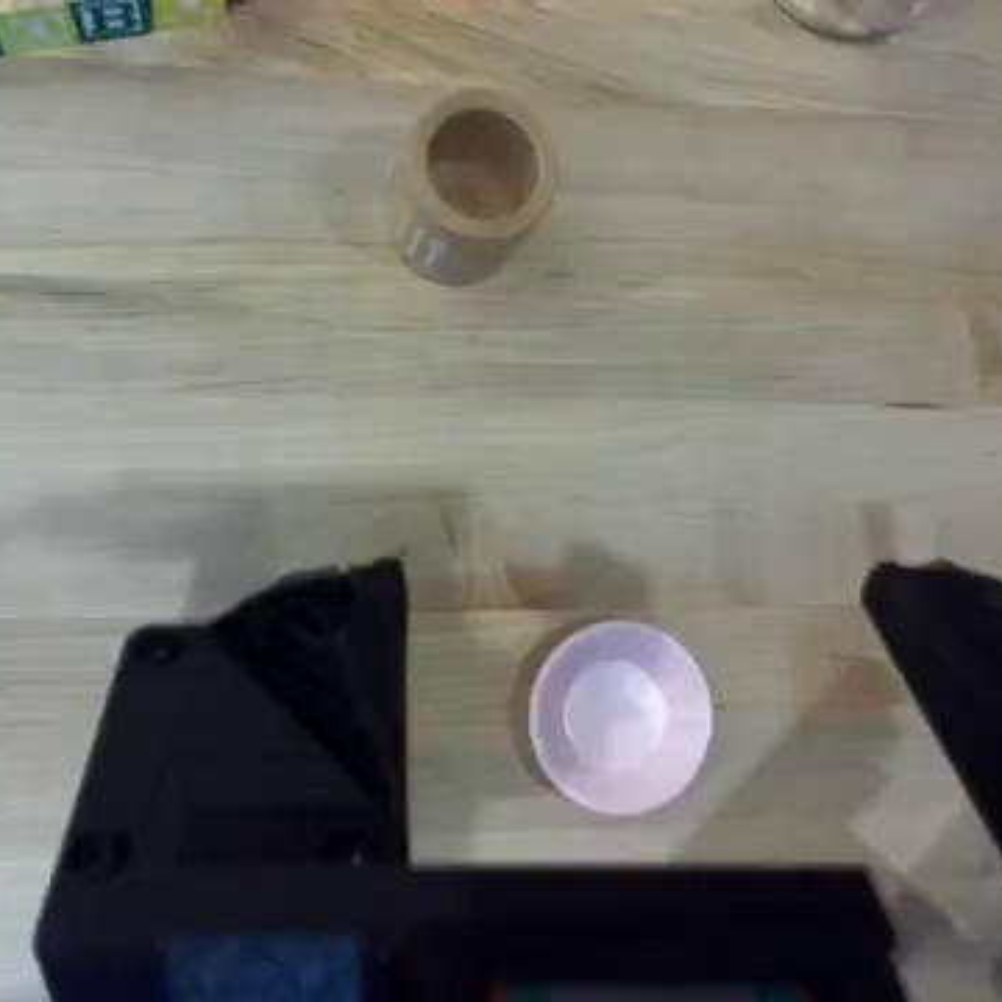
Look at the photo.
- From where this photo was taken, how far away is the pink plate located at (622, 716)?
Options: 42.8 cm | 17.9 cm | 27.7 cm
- 42.8 cm
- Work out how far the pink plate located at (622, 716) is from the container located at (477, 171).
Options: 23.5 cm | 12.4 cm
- 23.5 cm
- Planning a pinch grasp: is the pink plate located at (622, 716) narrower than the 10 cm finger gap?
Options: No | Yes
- Yes
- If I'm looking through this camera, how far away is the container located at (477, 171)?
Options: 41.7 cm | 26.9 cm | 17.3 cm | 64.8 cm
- 41.7 cm
